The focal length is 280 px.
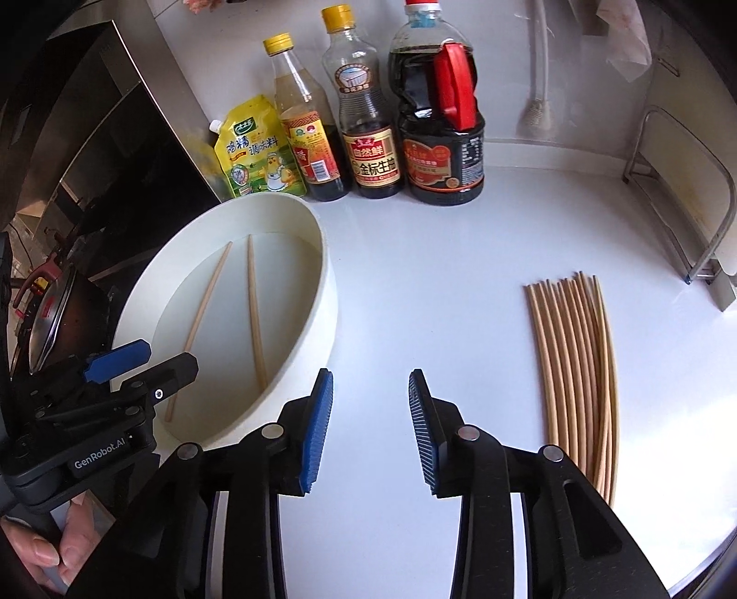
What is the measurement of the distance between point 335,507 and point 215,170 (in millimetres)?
454

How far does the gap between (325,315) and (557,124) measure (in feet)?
1.336

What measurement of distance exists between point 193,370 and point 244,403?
8.8 cm

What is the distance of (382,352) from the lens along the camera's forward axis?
0.245 meters

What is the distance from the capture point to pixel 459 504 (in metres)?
0.167

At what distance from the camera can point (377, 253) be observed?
30.6 cm

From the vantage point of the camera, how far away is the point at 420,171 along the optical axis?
0.960ft

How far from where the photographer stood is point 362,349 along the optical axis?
251mm

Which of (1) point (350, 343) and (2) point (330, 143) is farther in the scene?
(2) point (330, 143)

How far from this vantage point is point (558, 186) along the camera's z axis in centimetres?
30.8

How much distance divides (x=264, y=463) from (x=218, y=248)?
1.159 feet

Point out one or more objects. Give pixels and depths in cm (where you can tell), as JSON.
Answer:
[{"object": "bowl", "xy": [322, 257], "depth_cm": 20.4}, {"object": "yellow seasoning pouch", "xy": [257, 147], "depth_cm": 34.4}, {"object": "metal rack", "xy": [681, 198]}]

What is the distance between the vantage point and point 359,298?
0.280m

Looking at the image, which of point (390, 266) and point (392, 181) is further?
point (392, 181)

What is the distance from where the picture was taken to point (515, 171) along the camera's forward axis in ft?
1.108

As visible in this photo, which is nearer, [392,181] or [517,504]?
[517,504]

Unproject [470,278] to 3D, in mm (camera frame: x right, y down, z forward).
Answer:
(99, -33, 264)

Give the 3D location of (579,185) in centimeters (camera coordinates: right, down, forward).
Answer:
(31.0, -18.9, 30.1)
